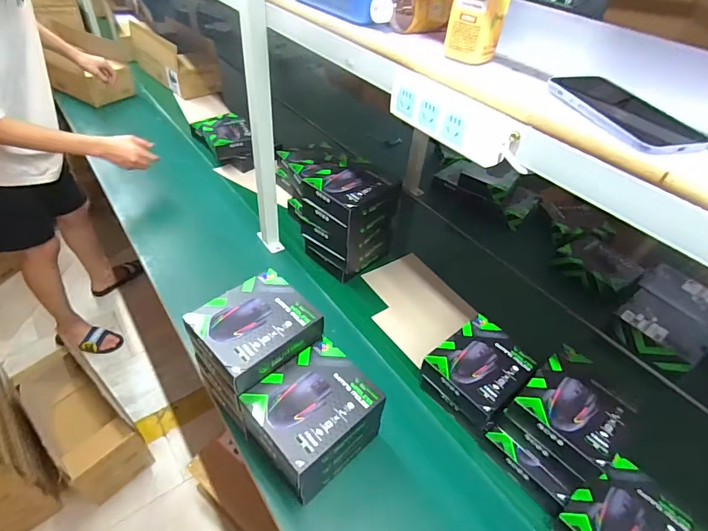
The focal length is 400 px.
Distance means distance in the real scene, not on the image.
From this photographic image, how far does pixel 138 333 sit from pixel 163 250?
0.780m

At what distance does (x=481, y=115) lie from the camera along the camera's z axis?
0.450m

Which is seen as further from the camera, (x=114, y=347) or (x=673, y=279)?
(x=114, y=347)

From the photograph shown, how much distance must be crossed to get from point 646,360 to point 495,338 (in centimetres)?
41.6

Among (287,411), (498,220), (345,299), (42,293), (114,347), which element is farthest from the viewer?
(114,347)

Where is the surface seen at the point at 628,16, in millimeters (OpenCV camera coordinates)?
(993, -901, 1469)

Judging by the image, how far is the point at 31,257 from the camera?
1365mm

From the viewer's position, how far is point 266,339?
25.94 inches

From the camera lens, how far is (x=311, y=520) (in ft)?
2.219

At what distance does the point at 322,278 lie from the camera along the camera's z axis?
1066mm

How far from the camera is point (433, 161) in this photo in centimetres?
133.0

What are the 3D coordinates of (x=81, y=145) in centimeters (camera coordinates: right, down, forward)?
(-71.5, -31.4, 105.6)

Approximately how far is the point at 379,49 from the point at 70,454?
1347 mm

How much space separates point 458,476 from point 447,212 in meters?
0.840

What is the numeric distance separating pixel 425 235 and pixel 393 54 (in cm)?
90.5

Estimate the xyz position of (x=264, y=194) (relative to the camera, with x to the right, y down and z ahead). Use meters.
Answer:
(-0.224, -0.176, 1.005)

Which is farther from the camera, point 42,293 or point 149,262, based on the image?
point 42,293

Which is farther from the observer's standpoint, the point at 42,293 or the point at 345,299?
the point at 42,293

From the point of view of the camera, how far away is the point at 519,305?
1171 millimetres

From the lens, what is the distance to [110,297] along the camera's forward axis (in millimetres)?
1793

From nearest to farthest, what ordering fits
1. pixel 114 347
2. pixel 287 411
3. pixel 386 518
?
pixel 287 411 → pixel 386 518 → pixel 114 347

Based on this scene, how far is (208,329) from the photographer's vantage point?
0.665 m

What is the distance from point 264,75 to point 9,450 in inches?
46.21
